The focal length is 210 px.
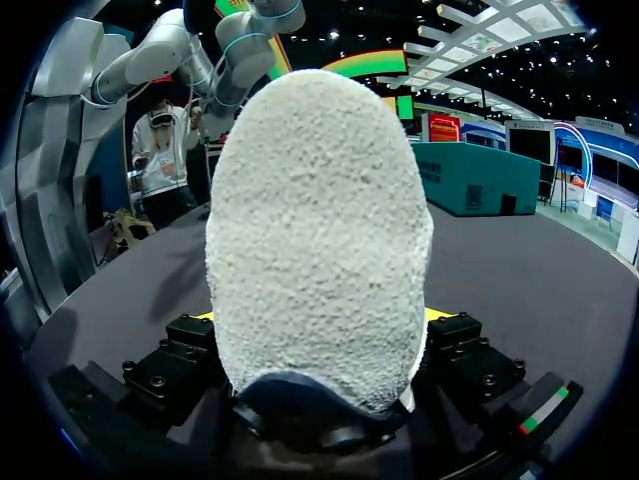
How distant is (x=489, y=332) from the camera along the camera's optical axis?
0.102 metres

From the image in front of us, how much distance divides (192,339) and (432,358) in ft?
0.308

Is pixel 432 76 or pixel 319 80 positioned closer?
pixel 319 80

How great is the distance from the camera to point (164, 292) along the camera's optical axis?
0.546 feet

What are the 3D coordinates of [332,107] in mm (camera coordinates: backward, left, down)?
(-49, -3, -32)

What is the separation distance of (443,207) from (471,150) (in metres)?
0.139

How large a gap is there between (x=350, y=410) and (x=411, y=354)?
24mm

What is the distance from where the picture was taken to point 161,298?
0.158 m

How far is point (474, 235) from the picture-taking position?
0.848 ft

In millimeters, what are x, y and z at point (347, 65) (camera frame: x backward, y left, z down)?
(-5503, -882, -5559)

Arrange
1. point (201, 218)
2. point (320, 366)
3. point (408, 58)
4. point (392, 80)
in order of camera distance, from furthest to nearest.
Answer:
point (392, 80) → point (408, 58) → point (201, 218) → point (320, 366)

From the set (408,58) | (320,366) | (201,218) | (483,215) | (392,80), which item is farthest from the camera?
(392,80)

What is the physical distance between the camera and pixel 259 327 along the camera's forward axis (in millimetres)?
48

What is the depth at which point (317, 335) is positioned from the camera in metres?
0.046

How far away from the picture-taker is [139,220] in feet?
5.010

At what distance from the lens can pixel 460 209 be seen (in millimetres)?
337

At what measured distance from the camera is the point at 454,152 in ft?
1.071

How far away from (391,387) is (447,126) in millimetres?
7857

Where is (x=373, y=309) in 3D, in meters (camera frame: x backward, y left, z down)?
(-0.047, -0.012, 0.019)

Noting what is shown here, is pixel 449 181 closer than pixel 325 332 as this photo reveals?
No

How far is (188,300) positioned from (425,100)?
323.23 inches

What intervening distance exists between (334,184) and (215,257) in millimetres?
37
